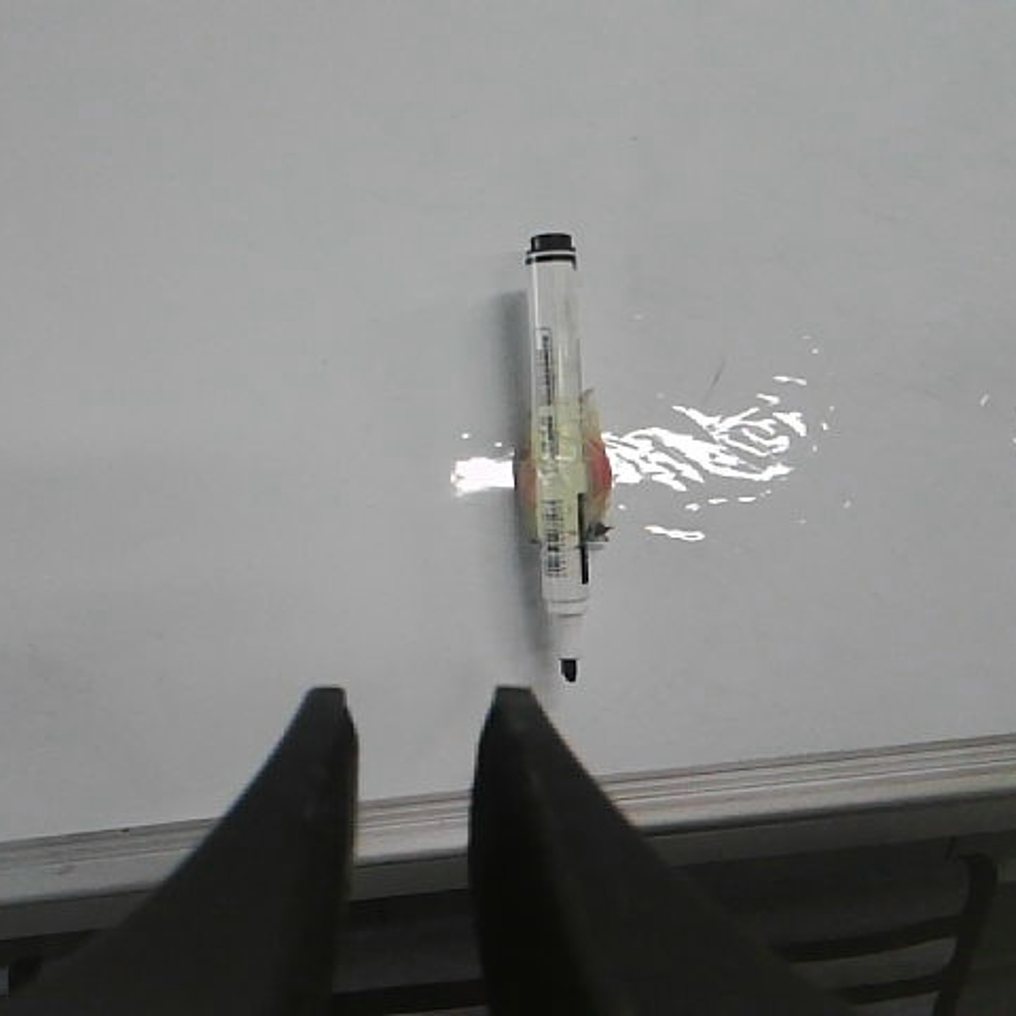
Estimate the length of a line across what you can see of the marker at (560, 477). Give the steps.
Physical span ≈ 13.6 cm
Opposite edges: (546, 233), (572, 679)
Span in the image = sqrt((572 - 546)^2 + (679 - 233)^2) = 447 px
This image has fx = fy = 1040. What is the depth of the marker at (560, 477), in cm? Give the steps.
Distance from the camera = focal length * physical span / span in the image = 1040 * 13.6 / 447 = 31.6 cm
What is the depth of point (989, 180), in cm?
34.6
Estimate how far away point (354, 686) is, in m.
0.334
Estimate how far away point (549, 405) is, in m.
0.314
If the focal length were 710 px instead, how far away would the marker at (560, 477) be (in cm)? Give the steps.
Distance from the camera = focal length * physical span / span in the image = 710 * 13.6 / 447 = 21.6 cm
